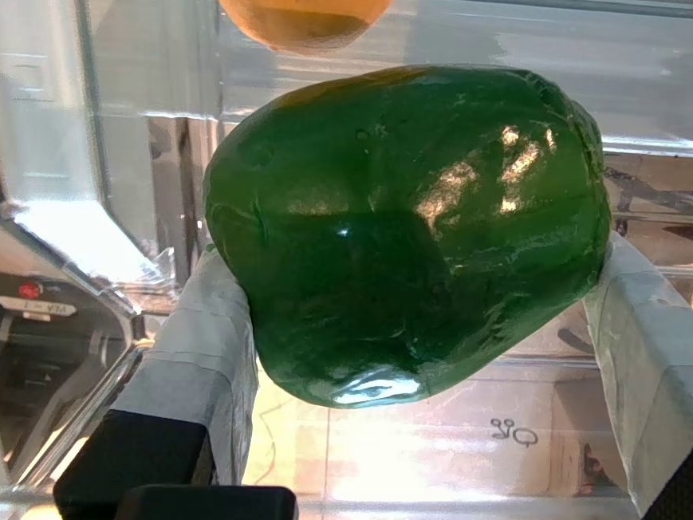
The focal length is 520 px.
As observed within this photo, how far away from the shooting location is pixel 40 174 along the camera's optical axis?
0.481 feet

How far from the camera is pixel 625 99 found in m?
0.218

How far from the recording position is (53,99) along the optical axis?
5.55 inches

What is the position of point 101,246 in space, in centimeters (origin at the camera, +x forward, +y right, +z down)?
(17.5, -8.1, -0.4)

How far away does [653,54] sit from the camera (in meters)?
0.211

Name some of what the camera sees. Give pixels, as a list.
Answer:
- glossy dark-green bell pepper (404,226)
- potato (303,8)

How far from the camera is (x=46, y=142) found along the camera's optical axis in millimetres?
144

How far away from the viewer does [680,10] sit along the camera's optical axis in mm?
203

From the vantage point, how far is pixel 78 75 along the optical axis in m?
0.141

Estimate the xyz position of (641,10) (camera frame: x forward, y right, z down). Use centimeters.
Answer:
(20.4, 12.3, -10.4)

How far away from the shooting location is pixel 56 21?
135mm
